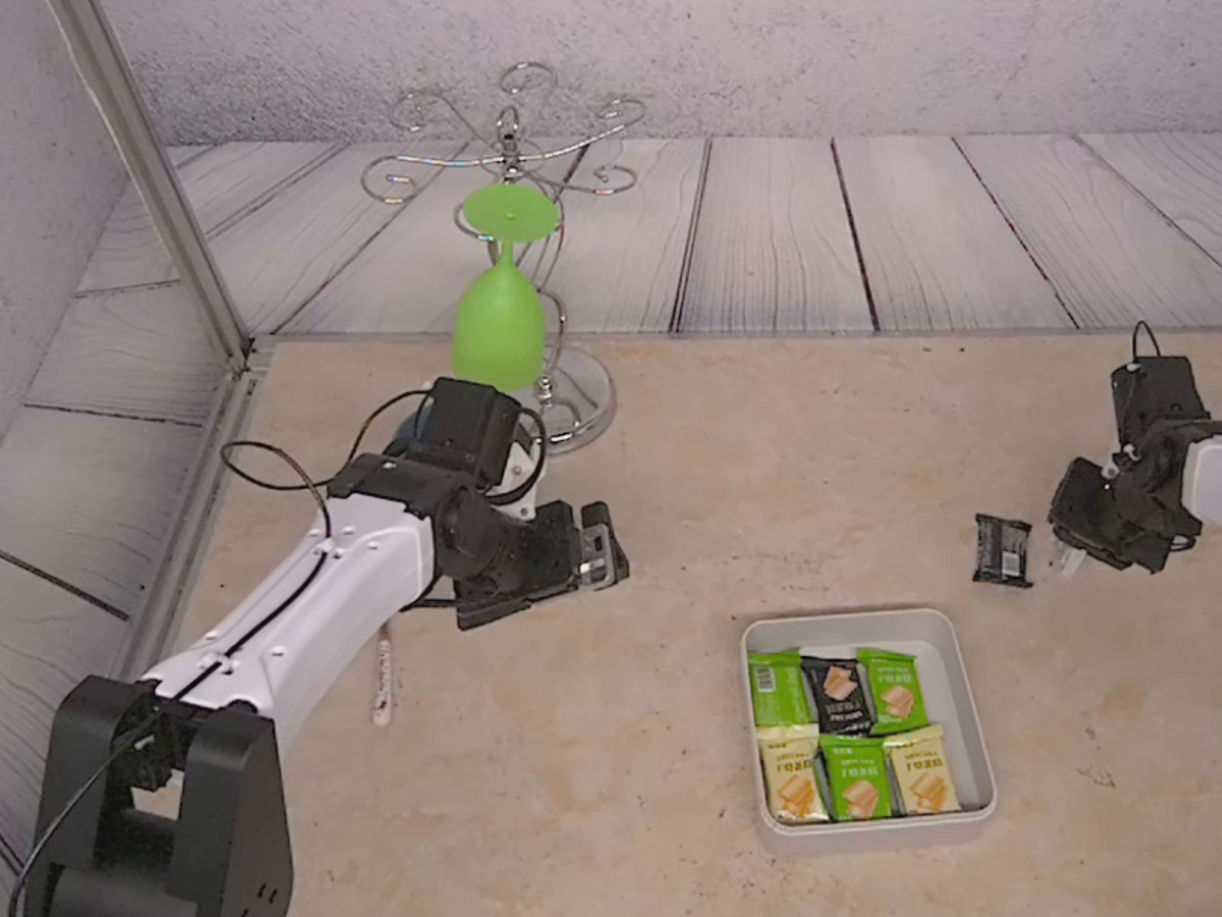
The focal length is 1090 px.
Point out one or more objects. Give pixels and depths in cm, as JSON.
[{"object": "yellow cookie packet", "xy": [790, 757], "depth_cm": 88.5}, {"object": "left aluminium frame post", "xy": [118, 84], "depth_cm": 100.2}, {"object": "tall green cookie packet", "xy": [783, 698], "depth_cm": 92.0}, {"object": "green cookie packet front", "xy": [859, 769], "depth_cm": 88.1}]
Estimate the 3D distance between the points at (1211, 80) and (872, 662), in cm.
63.7
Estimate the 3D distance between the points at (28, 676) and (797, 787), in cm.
63.2
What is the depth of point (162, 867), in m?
0.464
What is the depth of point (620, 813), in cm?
89.1
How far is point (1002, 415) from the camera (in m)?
1.172
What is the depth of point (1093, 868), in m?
0.858
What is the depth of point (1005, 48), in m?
1.011
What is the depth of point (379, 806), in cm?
89.4
